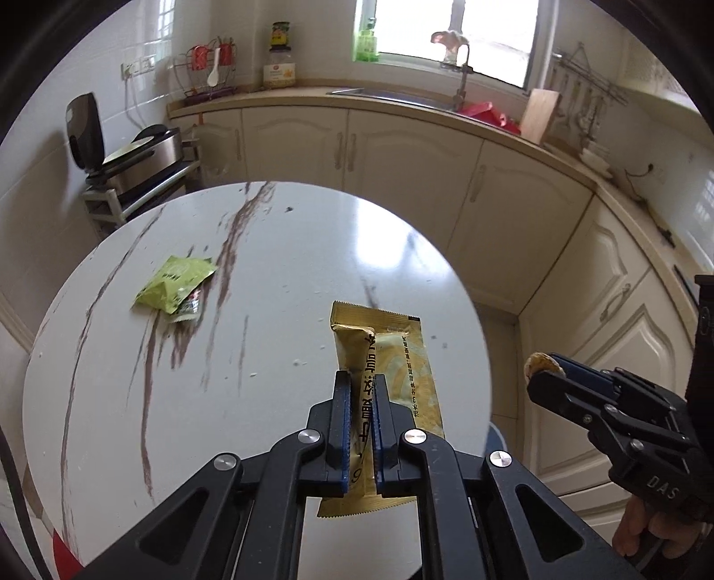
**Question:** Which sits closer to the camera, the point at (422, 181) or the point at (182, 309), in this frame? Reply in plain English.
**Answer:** The point at (182, 309), I think.

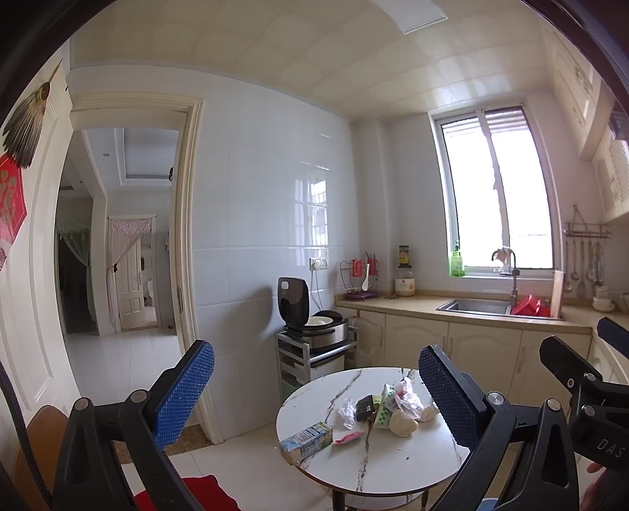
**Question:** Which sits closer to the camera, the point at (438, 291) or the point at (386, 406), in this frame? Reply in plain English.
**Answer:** The point at (386, 406), I think.

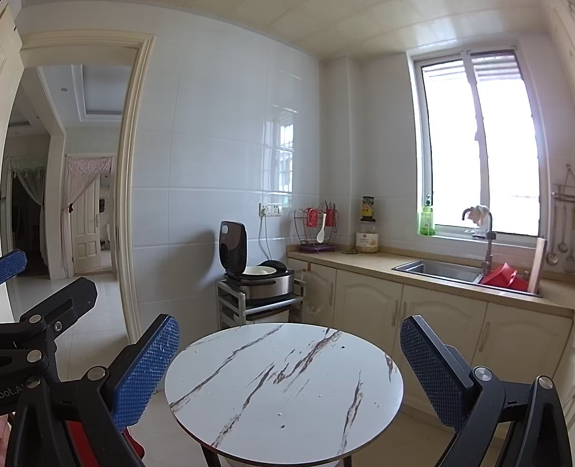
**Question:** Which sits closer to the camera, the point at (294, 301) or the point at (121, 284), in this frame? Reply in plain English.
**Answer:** The point at (121, 284), I think.

